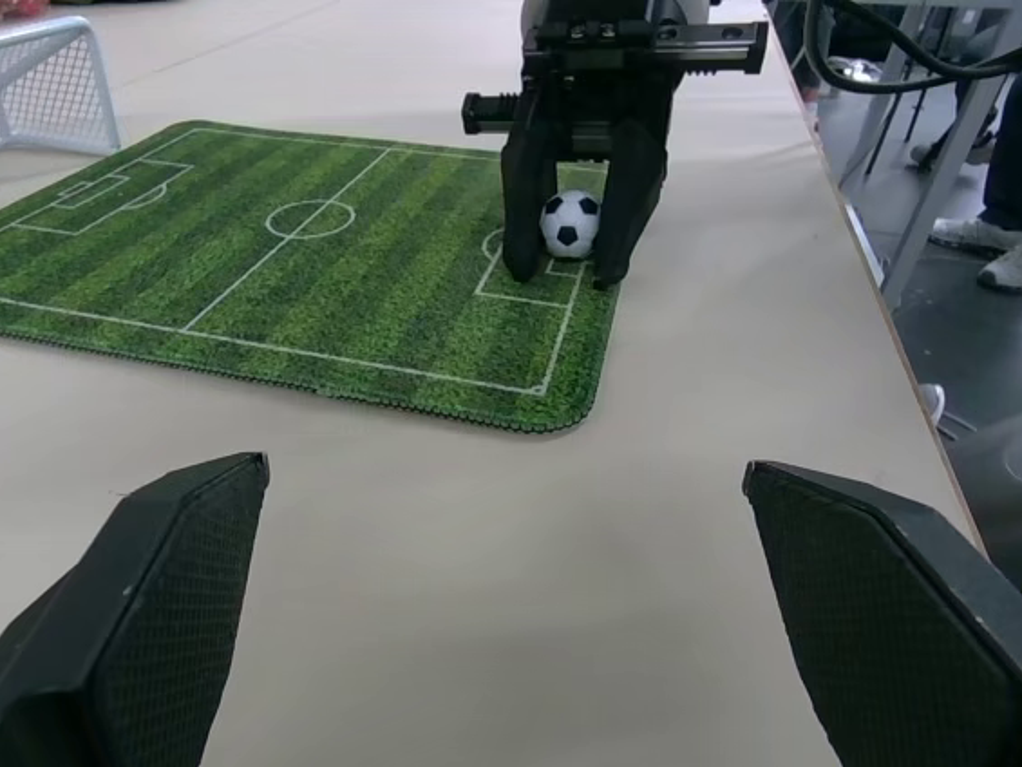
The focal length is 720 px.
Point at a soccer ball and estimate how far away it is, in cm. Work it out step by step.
Pixel: (570, 221)
Edge pixels: (570, 190), (570, 257)
Size in pixels = 257 - 190 = 67 px
Actual size ≈ 2.1 cm
Distance from the camera = focal length · actual size / size in pixels = 720 · 2.1 / 67 = 22.6 cm
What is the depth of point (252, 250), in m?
0.247
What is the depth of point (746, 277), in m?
0.242
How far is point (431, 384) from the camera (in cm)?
18.6
